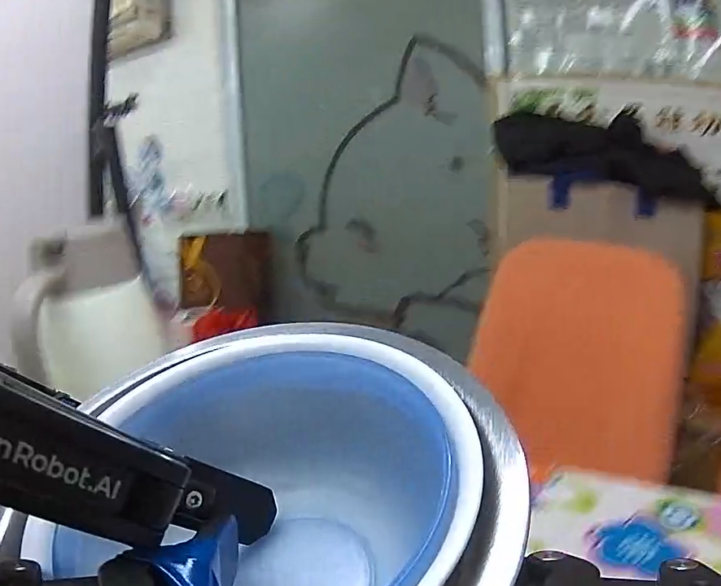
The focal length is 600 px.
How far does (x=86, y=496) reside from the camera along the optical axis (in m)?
0.088

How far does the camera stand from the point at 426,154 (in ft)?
4.971

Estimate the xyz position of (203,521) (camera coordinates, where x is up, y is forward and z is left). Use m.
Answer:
(-0.048, 0.119, 0.033)

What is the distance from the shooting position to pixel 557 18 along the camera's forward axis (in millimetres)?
1224

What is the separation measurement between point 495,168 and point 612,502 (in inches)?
42.68

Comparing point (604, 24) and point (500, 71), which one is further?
point (500, 71)

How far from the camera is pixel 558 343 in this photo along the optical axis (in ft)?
2.968

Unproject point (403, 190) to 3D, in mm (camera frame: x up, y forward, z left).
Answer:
(269, 1570, -111)

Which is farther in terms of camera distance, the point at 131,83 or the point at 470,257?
the point at 131,83

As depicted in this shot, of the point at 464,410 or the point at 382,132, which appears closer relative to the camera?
the point at 464,410

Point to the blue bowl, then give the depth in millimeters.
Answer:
(341, 465), 148 millimeters

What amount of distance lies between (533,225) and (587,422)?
1.507 feet

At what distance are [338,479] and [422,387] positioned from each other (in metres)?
0.037

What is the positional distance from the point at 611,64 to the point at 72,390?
4.041ft

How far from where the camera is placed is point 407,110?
1.511 metres

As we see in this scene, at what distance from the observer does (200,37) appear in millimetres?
1809

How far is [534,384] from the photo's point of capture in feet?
3.014

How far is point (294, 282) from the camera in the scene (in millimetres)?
1813
